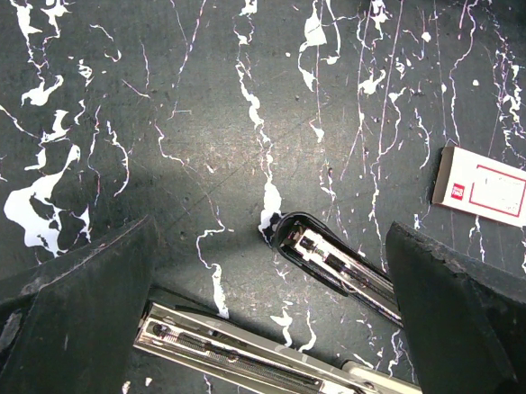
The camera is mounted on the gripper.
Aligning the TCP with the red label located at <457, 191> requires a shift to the right.
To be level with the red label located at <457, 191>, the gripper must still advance 7 centimeters.
